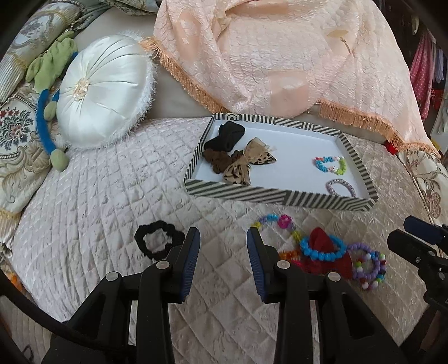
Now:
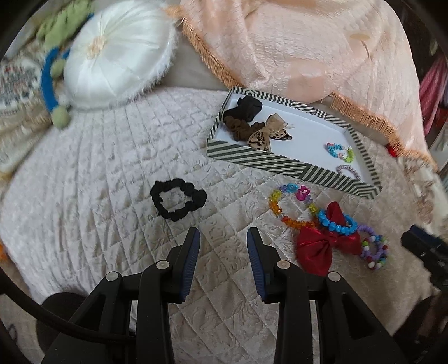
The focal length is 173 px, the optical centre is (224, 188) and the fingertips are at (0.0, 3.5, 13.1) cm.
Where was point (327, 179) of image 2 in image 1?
[312, 201]
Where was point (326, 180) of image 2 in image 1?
[311, 202]
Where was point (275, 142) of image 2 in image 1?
[257, 169]
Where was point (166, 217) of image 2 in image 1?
[150, 257]
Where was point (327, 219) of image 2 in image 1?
[308, 248]
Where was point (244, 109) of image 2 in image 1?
[223, 138]
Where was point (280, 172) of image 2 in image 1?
[262, 201]
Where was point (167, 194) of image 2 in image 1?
[152, 235]
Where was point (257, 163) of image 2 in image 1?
[236, 195]
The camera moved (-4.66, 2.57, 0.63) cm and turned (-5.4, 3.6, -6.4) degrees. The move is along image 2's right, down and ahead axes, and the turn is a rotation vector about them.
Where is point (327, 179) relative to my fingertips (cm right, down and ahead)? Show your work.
In image 1: (312, 201)
Lens distortion: too large to triangulate
Estimated depth ≈ 23.7 cm
Right of the camera ≈ 16.2 cm
Down from the camera ≈ -1.3 cm
Offset = (right, down, depth) - fingertips = (16.2, -1.3, 23.7) - (0.0, 3.5, 13.1) = (16.2, -4.8, 10.6) cm
Between the fingers? no
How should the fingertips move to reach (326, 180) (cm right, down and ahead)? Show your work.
In image 1: (311, 202)
Lens distortion: too large to triangulate
Estimated depth ≈ 23.9 cm
Right of the camera ≈ 16.1 cm
Down from the camera ≈ -1.3 cm
Offset = (right, down, depth) - fingertips = (16.1, -1.3, 23.9) - (0.0, 3.5, 13.1) = (16.1, -4.8, 10.8) cm
Between the fingers? no
